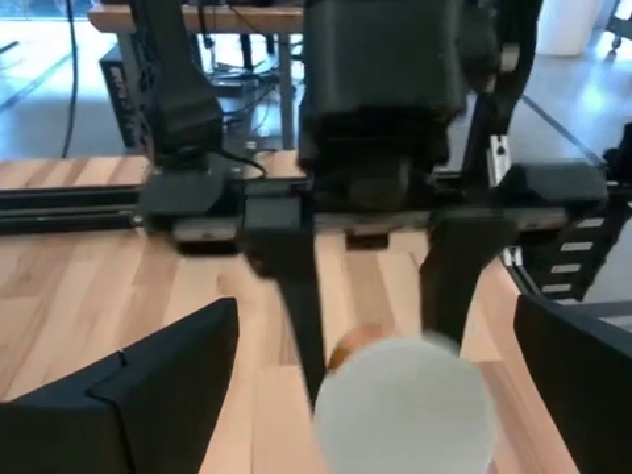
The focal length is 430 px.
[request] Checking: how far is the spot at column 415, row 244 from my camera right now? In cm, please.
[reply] ~50.6 centimetres
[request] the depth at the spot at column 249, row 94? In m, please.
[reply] ~2.812 metres
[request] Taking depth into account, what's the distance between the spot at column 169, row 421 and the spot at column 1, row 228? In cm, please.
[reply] ~57.3 centimetres
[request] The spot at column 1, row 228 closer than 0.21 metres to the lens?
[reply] No
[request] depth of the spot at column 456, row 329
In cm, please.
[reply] ~16.0 centimetres
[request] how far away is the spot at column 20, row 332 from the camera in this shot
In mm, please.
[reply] ~409 millimetres
